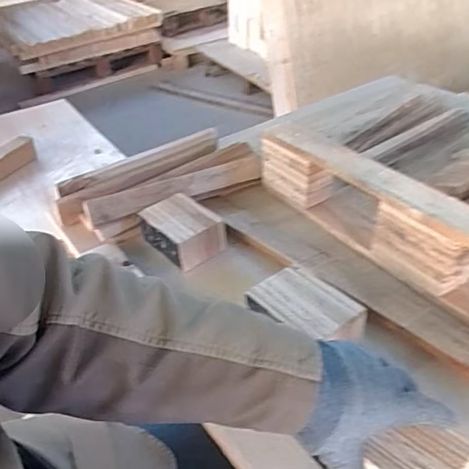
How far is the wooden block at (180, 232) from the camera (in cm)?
79.2
